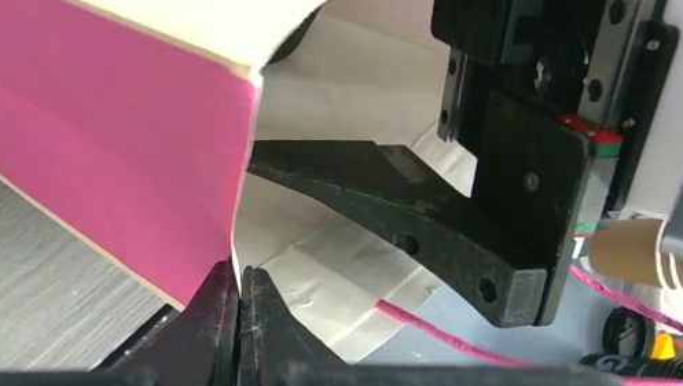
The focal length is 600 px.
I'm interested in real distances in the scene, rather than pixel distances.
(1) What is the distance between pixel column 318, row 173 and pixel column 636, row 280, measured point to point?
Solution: 65.1 cm.
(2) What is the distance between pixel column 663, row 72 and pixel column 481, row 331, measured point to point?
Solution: 51.4 cm.
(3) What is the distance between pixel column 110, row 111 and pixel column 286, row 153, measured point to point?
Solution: 10.5 cm.
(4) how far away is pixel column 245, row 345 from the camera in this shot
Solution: 9.1 cm.
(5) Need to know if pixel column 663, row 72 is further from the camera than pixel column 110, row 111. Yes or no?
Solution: Yes.
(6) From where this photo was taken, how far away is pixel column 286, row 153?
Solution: 22.8 cm.
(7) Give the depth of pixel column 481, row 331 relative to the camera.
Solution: 63.8 cm.
